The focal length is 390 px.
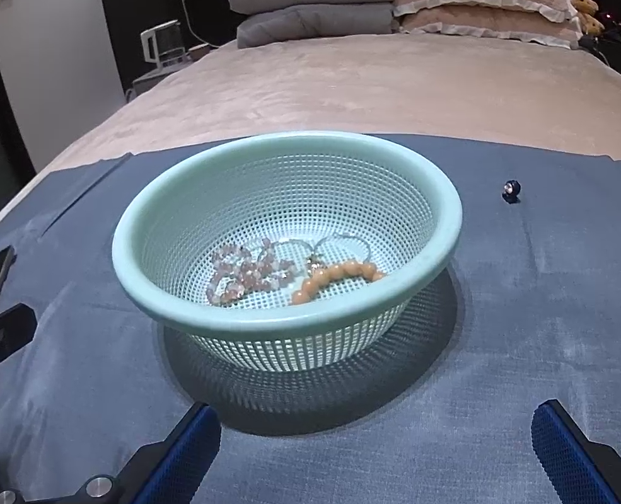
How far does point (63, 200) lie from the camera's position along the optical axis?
49.3 cm

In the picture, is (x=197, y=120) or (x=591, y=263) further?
(x=197, y=120)

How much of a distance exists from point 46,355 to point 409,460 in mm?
289

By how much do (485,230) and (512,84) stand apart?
1.639 feet

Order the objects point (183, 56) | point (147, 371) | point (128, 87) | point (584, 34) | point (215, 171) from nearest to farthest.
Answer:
point (147, 371) → point (215, 171) → point (584, 34) → point (183, 56) → point (128, 87)

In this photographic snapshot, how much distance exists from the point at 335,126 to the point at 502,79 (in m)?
0.412

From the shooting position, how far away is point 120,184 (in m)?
0.480

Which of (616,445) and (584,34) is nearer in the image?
(616,445)

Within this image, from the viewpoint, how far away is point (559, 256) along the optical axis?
0.837 feet

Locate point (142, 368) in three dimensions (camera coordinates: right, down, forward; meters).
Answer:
(-0.116, 0.074, 0.237)

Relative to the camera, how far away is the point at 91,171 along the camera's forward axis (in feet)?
1.834

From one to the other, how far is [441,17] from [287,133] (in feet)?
4.090

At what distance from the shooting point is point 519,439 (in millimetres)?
159

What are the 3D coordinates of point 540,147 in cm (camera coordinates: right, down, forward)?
(27.0, -13.6, 39.7)

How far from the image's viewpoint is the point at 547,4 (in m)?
0.960

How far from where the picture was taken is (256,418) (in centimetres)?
19.8

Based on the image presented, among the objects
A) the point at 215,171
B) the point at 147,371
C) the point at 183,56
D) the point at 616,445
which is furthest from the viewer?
the point at 183,56

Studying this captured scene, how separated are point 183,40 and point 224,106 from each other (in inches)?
56.41

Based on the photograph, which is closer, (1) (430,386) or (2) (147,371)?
(1) (430,386)

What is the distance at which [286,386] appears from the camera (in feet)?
0.695

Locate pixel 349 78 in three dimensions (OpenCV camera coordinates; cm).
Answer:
(6.5, -33.8, 69.5)

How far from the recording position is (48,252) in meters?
0.386

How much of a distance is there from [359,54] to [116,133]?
24.02 inches
